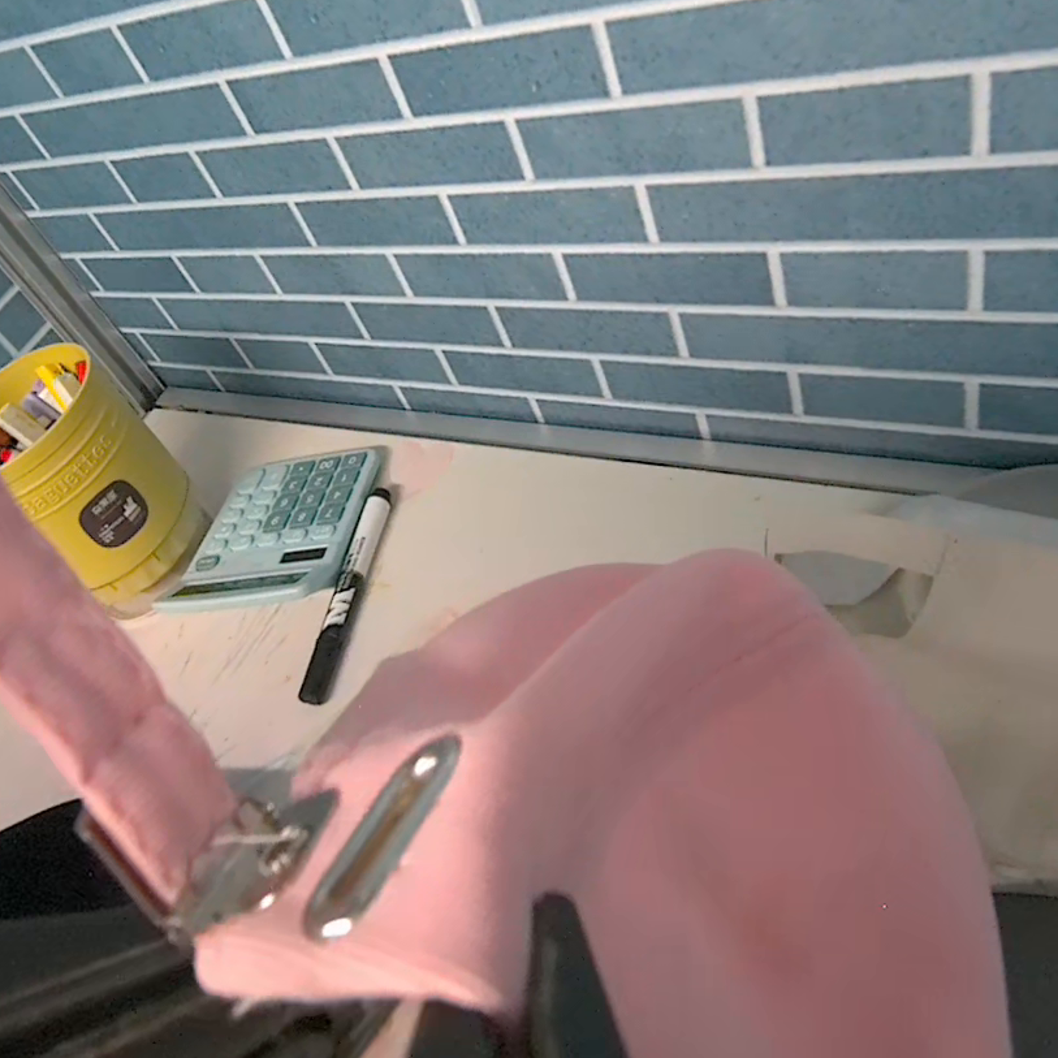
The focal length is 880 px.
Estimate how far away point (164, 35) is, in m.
0.522
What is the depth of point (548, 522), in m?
0.562
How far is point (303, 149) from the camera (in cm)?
54.1
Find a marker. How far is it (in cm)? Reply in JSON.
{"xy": [380, 496], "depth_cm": 61.2}
